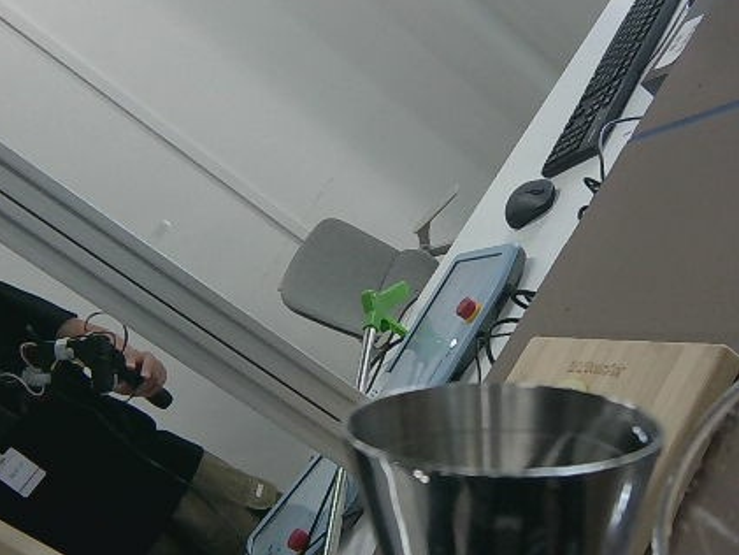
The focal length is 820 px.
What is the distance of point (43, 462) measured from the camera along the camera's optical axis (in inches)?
62.02

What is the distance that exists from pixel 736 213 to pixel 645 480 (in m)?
0.450

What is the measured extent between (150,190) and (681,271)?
2.149 meters

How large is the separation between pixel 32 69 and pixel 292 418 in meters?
2.112

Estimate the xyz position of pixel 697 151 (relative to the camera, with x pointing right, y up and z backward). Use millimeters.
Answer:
(279, 107, -678)

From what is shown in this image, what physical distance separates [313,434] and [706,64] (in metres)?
0.512

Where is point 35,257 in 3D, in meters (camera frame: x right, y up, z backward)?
(-0.249, 0.015, -0.632)

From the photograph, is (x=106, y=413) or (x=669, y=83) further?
(x=106, y=413)

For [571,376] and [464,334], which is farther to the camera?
[464,334]

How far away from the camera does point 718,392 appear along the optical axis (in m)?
0.458

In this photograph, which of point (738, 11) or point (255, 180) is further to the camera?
point (255, 180)

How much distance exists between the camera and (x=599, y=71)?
4.392 ft

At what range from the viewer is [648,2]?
52.27 inches

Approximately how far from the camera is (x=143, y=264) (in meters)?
0.649

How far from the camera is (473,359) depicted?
1.058 m

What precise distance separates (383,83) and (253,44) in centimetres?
43.9

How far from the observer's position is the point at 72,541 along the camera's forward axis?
156.5 cm

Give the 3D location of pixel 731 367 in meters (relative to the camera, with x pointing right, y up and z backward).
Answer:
(0.210, -0.053, -0.460)

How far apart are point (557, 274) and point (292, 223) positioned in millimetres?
1924

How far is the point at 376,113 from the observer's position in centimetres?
274.3

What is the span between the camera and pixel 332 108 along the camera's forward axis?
2.701 meters

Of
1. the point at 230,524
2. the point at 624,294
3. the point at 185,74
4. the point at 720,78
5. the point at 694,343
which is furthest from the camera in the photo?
the point at 185,74

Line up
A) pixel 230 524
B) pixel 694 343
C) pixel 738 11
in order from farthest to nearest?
pixel 230 524
pixel 738 11
pixel 694 343
